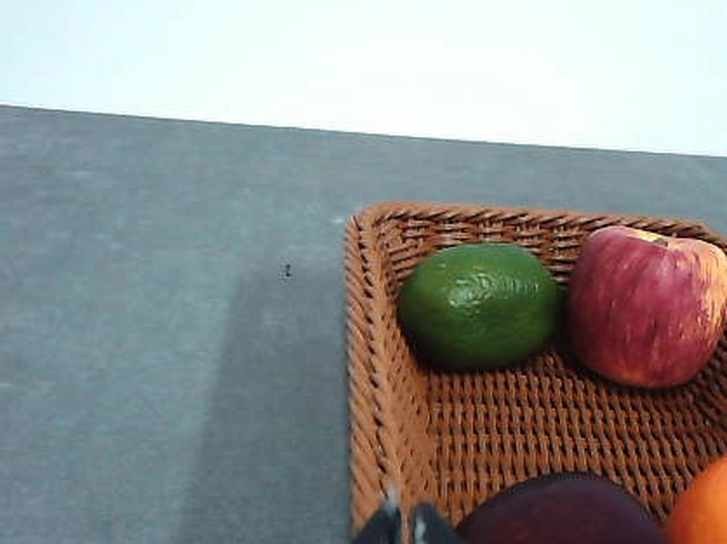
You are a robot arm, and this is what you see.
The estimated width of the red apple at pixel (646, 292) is 6.8 centimetres.
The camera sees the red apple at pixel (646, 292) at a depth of 33.4 centimetres.
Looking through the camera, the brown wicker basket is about 32.6 centimetres away.
